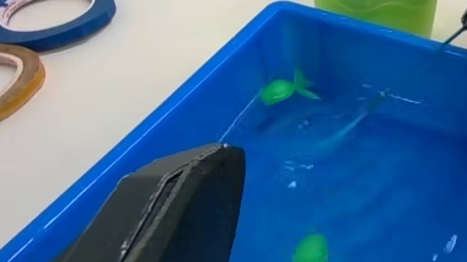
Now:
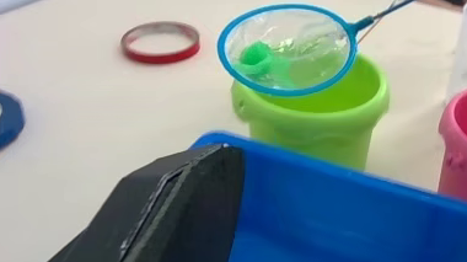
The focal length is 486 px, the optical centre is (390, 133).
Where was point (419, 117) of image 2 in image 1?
out of view
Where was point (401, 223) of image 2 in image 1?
[461, 88]
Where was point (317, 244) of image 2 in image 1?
[380, 112]
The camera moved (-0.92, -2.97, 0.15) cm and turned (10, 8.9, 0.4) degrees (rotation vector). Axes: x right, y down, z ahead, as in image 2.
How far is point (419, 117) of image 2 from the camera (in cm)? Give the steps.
In image 1: out of view, so can't triangulate
Estimated depth ≈ 50.8 cm
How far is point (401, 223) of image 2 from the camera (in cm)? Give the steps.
In image 1: (461, 88)
Lens distortion: small
Corrected for the turn = (461, 88) rotated by (-10, -8.9, -0.4) degrees = (385, 173)
Shift in y = 173 - 223 = -50 px
Pixels from centre = 173 - 133 = 40 px
Depth = (focal length × move down - pixels from centre × move ahead) / shift = (486 × (-2.97) - 40 × 0.15) / (-50) = (-1443.42 - 6) / (-50) = -1449.42 / (-50) = 29.0 cm
